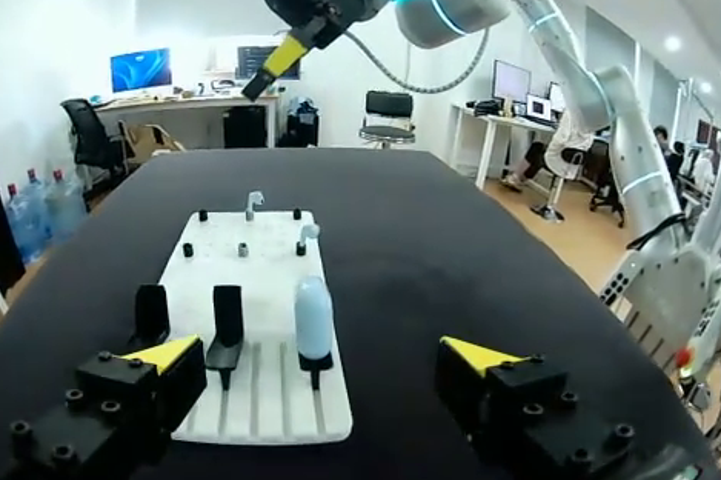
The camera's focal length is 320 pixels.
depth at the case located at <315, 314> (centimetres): 18
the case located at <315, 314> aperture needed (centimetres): 2
